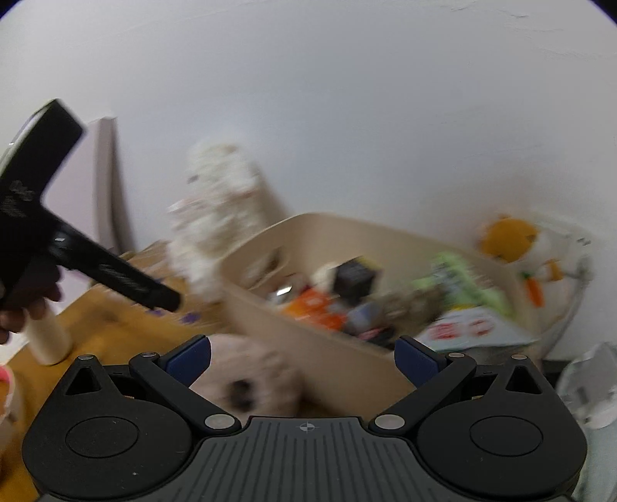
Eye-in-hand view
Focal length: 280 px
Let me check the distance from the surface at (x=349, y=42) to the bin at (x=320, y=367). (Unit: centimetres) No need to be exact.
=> Approximately 39 cm.
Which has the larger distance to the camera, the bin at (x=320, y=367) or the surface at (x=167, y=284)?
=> The surface at (x=167, y=284).
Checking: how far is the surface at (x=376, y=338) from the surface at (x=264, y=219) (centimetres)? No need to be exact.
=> Approximately 29 cm.
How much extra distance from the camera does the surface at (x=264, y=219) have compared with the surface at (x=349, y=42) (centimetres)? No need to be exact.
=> Approximately 18 cm.
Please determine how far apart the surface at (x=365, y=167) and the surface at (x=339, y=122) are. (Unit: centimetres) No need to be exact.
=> Approximately 7 cm.
